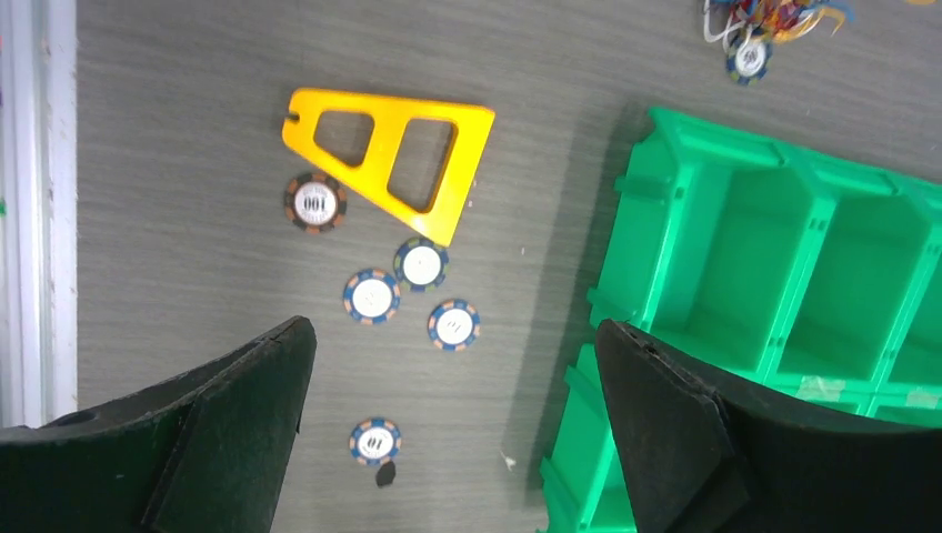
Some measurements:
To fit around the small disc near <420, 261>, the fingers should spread 40 mm.
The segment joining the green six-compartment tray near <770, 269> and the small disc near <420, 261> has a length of 258 mm.
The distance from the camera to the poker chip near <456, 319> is 367 mm.
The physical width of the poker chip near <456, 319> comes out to 41 mm.
